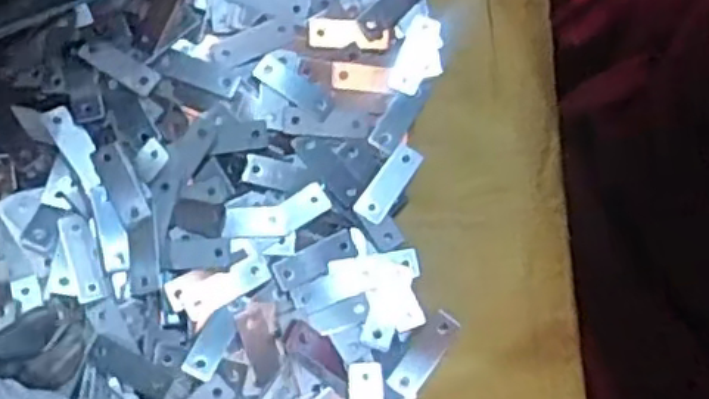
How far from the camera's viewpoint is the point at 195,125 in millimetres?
346

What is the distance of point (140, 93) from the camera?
0.348m

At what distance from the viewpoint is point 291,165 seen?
0.349 m

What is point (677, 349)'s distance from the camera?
17.33 inches

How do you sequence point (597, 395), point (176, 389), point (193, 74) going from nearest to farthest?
point (176, 389) → point (193, 74) → point (597, 395)

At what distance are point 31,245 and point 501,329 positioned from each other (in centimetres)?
19.0

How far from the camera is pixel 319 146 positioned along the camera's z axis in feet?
1.159

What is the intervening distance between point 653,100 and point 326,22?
21.2cm

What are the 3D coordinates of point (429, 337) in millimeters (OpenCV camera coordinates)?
(29, 54, 337)

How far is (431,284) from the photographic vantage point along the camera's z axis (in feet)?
1.123

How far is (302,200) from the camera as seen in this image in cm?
34.6

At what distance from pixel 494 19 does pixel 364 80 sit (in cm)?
6.3

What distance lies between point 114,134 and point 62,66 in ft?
0.121

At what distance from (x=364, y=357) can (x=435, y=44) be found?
0.447 feet

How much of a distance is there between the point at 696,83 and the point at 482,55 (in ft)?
0.556

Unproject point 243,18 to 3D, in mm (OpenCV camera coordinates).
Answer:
(-46, -76, 359)

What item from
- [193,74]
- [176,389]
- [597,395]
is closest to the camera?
[176,389]

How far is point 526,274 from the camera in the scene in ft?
1.142

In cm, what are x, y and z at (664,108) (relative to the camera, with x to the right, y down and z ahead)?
(17.0, -5.0, 47.6)

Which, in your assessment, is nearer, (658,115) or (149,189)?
(149,189)

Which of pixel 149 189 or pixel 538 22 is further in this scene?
pixel 538 22

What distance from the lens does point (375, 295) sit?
34.1 centimetres

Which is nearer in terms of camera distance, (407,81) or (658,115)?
(407,81)
